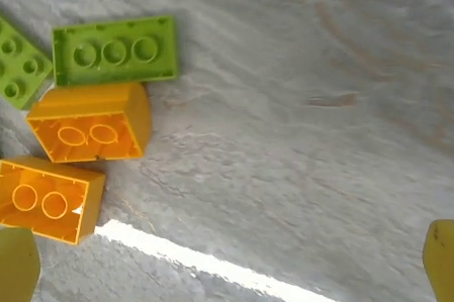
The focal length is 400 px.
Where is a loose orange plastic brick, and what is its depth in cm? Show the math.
Position in the image: (89, 124)
Edge pixels: (30, 128), (151, 118)
Size in pixels = sqrt((151 - 30)^2 + (128 - 118)^2) = 121 px
Physical size ≈ 5.6 cm
Distance = focal length * physical size / size in pixels = 400 * 5.6 / 121 = 18.5 cm
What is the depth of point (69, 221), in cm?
19.4
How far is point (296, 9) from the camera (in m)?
0.20
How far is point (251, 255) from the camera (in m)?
0.20
